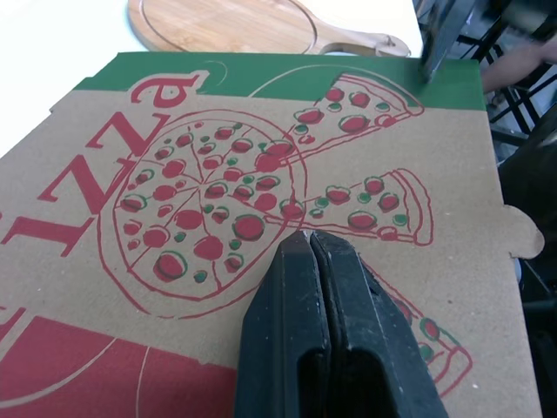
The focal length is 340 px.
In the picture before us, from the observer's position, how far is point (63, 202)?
13.0 centimetres

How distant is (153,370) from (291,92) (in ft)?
0.388

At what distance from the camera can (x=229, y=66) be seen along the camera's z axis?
176 millimetres

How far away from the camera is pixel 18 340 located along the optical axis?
0.307 feet

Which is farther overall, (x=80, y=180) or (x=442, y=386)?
(x=80, y=180)

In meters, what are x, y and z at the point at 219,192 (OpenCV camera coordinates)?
(-0.021, -0.005, 0.125)

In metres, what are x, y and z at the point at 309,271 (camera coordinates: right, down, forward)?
(0.006, 0.013, 0.069)

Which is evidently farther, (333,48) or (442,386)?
(333,48)

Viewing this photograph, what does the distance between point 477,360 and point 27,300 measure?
123mm

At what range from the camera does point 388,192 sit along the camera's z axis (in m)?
0.114

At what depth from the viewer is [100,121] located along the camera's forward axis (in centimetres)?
16.2

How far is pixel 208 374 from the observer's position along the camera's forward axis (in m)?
0.084

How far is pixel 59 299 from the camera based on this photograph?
0.103 metres

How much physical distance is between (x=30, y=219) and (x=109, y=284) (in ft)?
0.156

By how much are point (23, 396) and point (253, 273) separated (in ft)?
0.209

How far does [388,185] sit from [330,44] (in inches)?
12.20

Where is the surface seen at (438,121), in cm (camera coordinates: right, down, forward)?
(6.2, -3.4, 13.3)

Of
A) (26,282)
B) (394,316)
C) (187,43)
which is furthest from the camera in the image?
(187,43)

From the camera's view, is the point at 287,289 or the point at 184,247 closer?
the point at 287,289

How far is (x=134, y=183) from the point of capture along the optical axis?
5.22 inches

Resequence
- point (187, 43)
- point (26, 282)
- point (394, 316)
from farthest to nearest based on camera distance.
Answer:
point (187, 43) > point (26, 282) > point (394, 316)

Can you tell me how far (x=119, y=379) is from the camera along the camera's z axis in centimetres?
8.5

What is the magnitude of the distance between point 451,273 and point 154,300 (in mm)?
82
